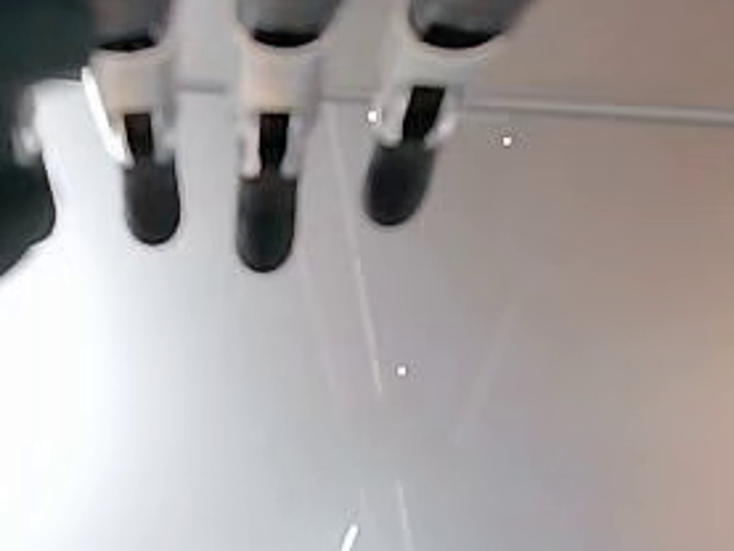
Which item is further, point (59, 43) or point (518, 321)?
point (518, 321)

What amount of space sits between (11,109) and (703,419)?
38.4cm

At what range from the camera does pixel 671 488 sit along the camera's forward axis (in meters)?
0.38

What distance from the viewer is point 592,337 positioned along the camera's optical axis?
426 mm

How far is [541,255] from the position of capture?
458 mm

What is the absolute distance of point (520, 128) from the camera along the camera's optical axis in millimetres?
510

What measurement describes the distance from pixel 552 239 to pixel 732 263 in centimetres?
7.6

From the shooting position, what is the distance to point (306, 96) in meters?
0.16

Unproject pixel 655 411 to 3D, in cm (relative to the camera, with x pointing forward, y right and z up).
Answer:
(40.0, 12.1, -6.1)

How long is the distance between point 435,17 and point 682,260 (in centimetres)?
34.7

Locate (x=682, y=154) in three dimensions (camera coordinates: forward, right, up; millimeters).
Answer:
(487, 149, 54)

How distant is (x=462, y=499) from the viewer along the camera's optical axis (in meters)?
0.38

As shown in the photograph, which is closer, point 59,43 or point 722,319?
point 59,43

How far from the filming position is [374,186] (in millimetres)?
182

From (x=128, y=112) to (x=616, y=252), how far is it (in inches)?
13.37

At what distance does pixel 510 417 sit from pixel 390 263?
0.356ft

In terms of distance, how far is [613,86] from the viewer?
1.711 feet

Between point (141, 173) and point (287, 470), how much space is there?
0.825 feet

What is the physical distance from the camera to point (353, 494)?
15.06 inches

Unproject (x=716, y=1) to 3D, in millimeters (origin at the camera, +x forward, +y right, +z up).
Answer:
(546, 177, 139)

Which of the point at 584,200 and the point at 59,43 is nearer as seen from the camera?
the point at 59,43
